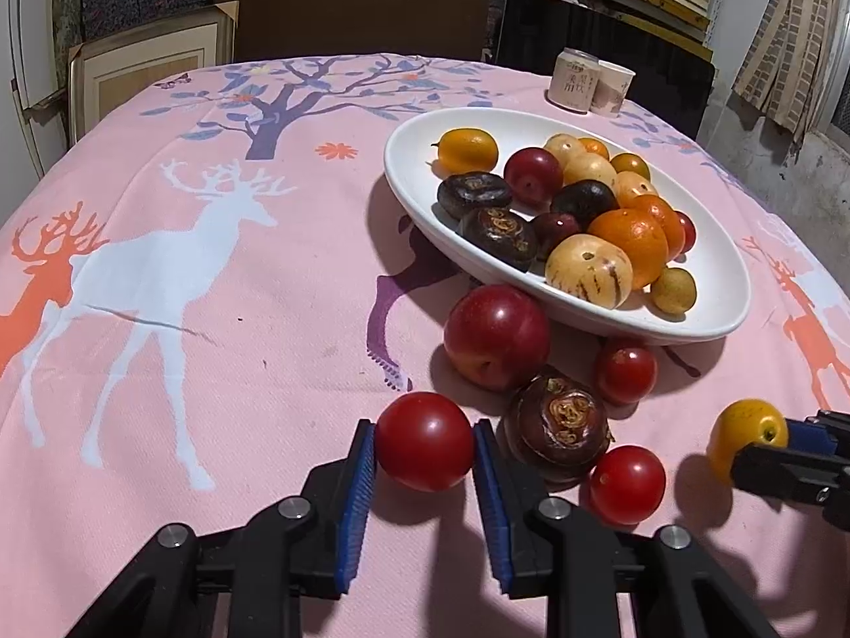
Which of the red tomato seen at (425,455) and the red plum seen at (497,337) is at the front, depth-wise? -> The red tomato, I think.
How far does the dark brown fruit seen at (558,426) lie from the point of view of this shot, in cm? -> It's 13.2 cm away.
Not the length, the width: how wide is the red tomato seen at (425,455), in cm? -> 2.8 cm or so.
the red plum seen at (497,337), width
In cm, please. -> Maybe 3.9 cm.
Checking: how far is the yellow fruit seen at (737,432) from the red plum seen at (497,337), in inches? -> Close to 4.0 in.
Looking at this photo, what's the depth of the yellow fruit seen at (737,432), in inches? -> Close to 4.5 in.
